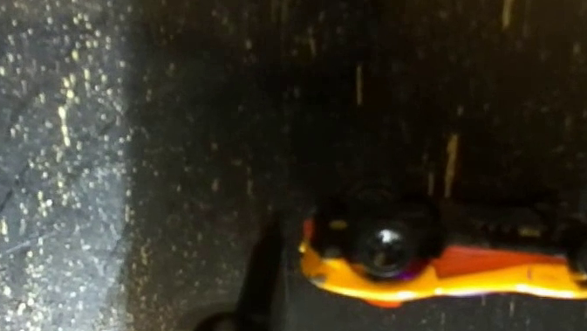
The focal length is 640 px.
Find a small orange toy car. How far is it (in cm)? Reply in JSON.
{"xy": [395, 250], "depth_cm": 13.2}
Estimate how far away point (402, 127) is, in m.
0.151
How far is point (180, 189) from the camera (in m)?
0.152
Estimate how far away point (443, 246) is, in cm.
13.5
